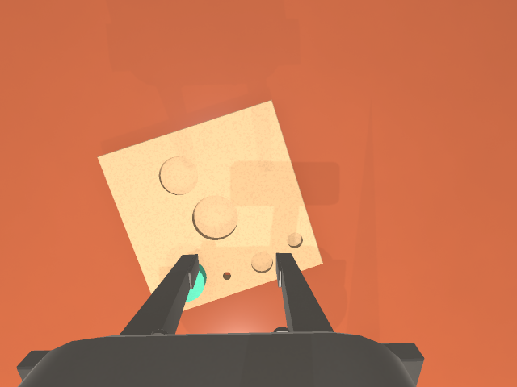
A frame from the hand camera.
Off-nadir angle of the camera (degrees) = 6
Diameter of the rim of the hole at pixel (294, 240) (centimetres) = 1.1
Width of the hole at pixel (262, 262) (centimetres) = 1.6
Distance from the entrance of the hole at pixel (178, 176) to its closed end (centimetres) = 0.3
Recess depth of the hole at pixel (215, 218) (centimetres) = 0.6
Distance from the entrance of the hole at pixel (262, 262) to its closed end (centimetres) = 0.3
